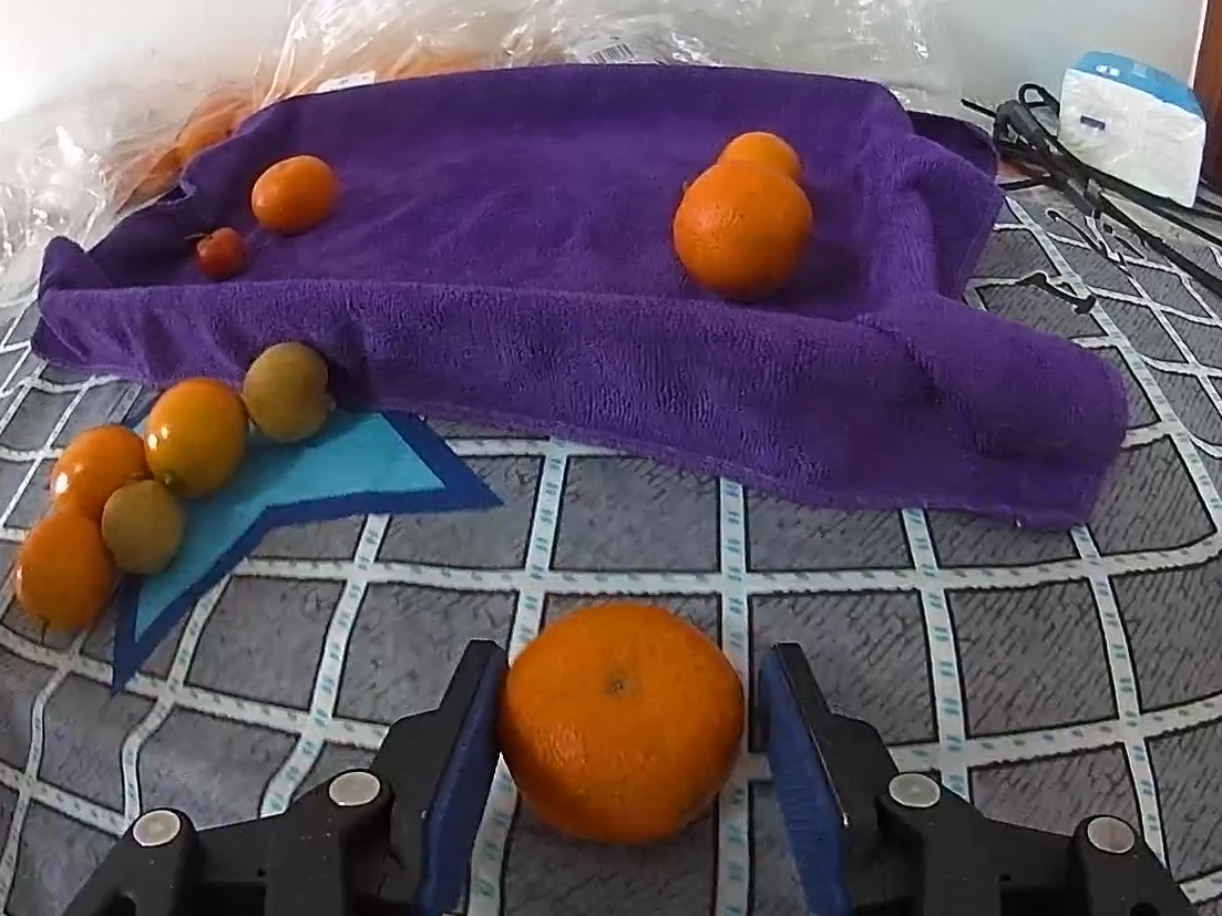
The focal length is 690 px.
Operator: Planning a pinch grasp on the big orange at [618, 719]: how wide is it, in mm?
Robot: It's about 38 millimeters across.
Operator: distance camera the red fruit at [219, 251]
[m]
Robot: About 0.232 meters from the camera.
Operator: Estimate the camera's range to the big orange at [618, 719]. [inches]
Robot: Around 3.7 inches.
